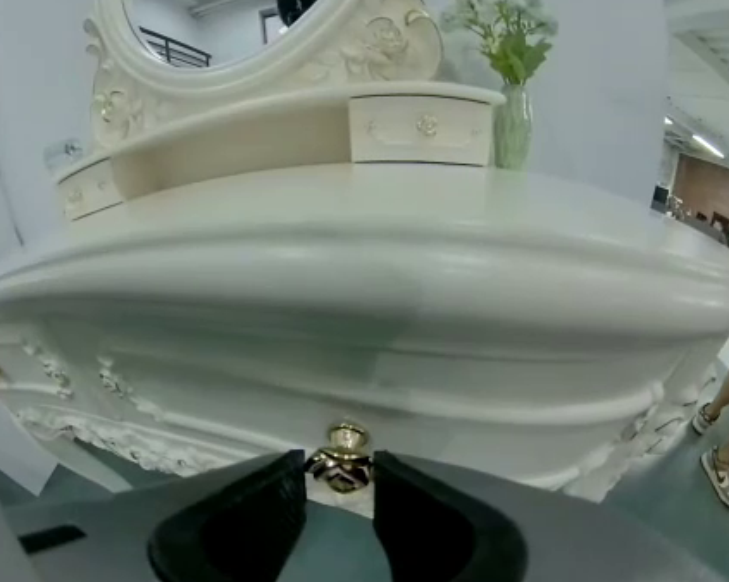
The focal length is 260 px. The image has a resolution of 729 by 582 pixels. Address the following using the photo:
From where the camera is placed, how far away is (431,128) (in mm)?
283

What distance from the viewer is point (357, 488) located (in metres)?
0.089

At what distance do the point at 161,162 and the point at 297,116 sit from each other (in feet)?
0.868

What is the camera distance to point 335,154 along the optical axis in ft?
1.198

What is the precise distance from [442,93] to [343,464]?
13.92 inches

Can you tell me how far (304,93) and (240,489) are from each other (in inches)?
14.14

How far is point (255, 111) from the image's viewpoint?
280mm

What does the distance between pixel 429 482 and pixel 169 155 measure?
0.530 meters

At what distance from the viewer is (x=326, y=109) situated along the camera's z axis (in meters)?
0.295

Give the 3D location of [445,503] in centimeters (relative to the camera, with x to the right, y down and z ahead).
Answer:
(2.3, 5.6, 5.5)

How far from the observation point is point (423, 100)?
266mm

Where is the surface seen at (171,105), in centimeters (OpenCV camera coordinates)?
(-32.4, -34.0, 34.0)

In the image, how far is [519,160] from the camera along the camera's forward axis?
358 mm

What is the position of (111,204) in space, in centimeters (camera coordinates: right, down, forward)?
(-41.6, -16.3, 31.4)

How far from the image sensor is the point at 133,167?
32.9 centimetres

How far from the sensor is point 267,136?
346 mm

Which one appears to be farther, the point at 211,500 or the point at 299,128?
the point at 299,128

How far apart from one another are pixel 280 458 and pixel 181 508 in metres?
0.043

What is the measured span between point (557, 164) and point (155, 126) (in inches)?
28.74
